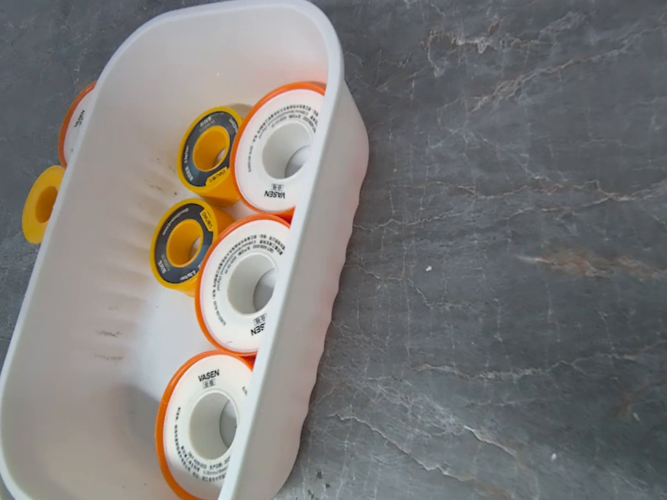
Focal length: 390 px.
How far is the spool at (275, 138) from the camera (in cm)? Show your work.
Real size ~ 6.9 cm
Edges: (264, 212), (284, 86)
Size in the image = sqrt((284 - 264)**2 + (212 - 86)**2) = 128 px
Depth = focal length * real size / size in the image = 390 * 6.9 / 128 = 21.0 cm
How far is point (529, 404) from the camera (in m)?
0.174
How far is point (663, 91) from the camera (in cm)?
17.6
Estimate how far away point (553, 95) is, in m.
0.194
